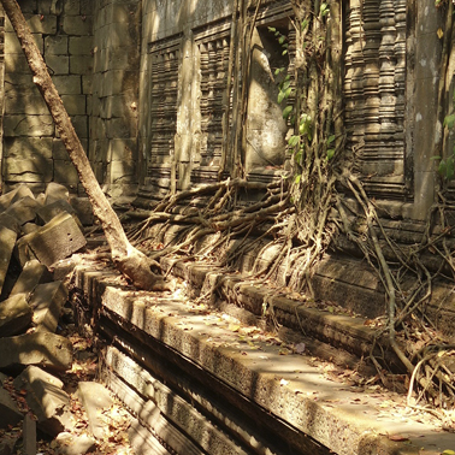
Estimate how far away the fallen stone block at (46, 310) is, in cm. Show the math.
Edges: (52, 281), (52, 332)
Real size ~ 36.4 cm
Size in the image = 332 - 281 = 51 px
Focal length ~ 980 px
Depth = focal length * real size / size in the image = 980 * 36.4 / 51 = 699.5 cm
